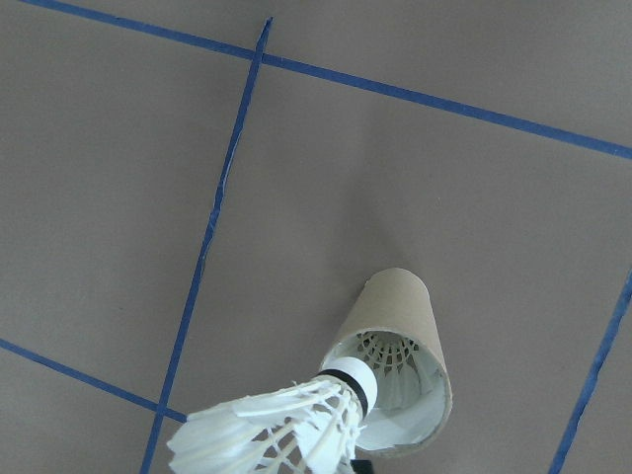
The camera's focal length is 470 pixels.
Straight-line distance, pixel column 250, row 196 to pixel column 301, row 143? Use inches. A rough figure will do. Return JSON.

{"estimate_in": 3}

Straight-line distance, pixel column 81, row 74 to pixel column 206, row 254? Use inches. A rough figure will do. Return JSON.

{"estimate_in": 10}

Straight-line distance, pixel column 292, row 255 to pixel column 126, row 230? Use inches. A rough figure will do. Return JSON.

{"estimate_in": 8}

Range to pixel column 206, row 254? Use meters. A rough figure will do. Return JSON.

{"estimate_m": 0.50}

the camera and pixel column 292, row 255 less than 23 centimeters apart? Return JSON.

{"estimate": false}

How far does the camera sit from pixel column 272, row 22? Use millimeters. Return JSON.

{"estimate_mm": 468}

